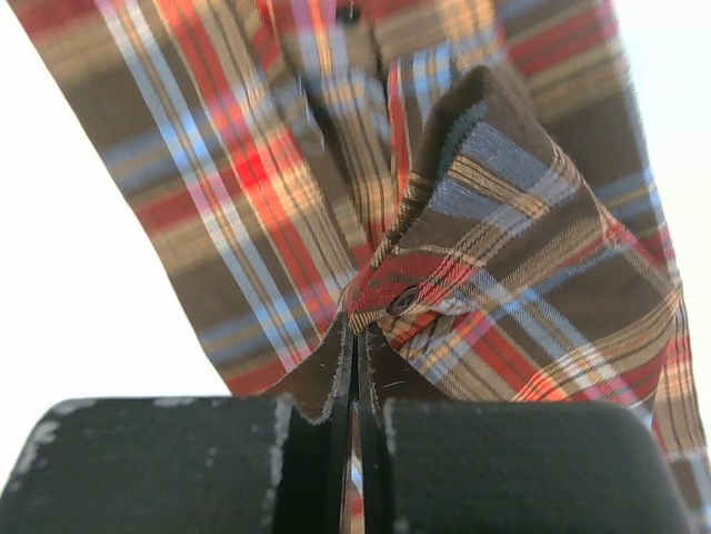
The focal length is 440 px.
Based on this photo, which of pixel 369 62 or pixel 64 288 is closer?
pixel 369 62

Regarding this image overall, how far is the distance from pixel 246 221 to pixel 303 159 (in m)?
0.052

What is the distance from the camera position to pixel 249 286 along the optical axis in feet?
0.860

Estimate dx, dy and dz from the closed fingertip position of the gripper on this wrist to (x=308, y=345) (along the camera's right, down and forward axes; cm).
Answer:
(-3.1, 3.4, 12.0)

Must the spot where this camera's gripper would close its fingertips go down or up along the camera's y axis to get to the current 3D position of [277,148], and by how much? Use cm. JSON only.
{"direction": "up", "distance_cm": 7.8}

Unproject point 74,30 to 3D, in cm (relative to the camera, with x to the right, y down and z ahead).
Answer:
(-15.2, -12.3, 23.1)

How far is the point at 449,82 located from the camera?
0.230 meters

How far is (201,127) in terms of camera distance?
243mm

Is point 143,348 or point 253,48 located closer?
point 253,48

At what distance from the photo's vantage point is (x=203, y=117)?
0.242 m

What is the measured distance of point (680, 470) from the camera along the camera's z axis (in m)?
0.281

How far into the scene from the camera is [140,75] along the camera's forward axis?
0.237 metres

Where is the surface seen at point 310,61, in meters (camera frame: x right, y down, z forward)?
(-0.025, -0.102, 0.221)

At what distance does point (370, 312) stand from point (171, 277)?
0.580ft

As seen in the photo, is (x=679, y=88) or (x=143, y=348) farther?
(x=143, y=348)

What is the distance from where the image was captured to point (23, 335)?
0.981 feet

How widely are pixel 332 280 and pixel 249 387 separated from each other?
0.303 feet

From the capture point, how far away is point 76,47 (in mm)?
233

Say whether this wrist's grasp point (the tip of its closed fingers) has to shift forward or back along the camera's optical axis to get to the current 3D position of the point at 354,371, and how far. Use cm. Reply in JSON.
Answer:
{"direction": "back", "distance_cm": 5.3}

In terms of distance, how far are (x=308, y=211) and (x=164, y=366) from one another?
151 millimetres

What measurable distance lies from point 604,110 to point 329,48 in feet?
0.481

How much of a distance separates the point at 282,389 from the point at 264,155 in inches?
7.13

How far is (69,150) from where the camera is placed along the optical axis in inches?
10.23

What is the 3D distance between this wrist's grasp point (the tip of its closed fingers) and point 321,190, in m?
0.104

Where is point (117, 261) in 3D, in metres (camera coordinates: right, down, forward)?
(-0.155, 0.000, 0.276)
